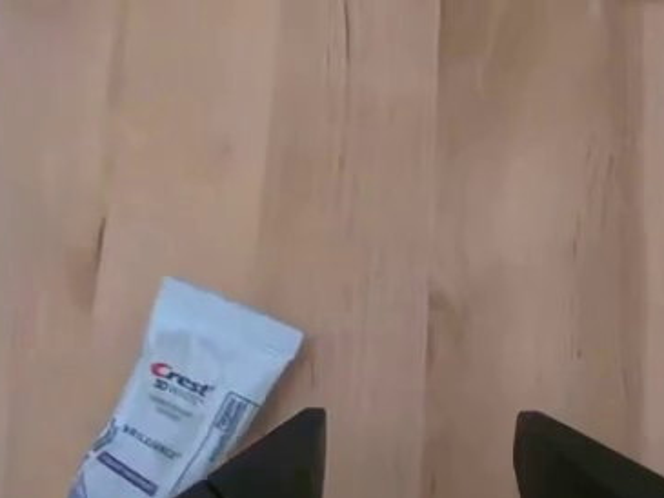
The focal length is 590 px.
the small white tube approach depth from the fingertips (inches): 1.4
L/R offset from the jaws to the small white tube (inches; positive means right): -1.9
